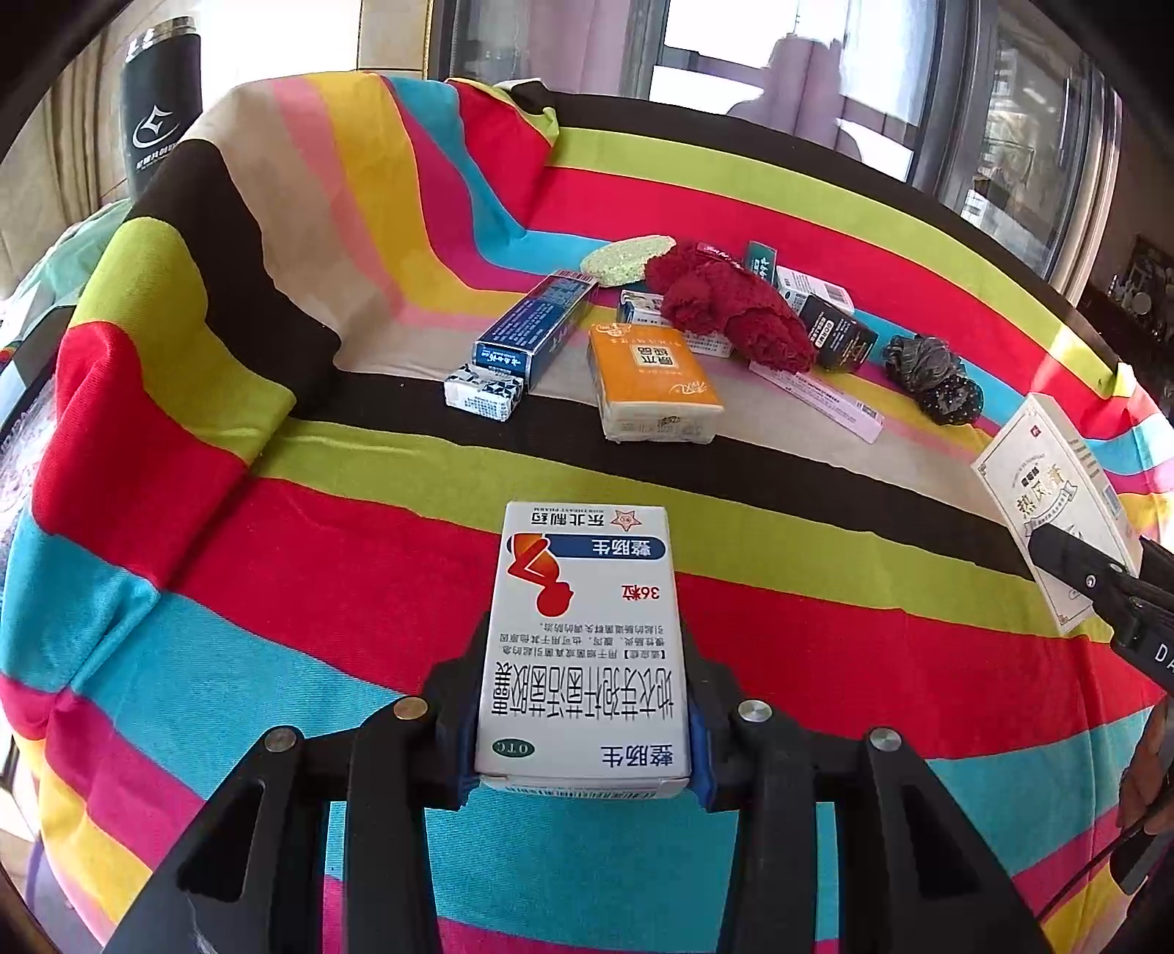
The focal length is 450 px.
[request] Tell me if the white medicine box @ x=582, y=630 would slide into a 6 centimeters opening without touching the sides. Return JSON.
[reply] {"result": true}
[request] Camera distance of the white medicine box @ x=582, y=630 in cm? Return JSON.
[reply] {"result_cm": 9.1}
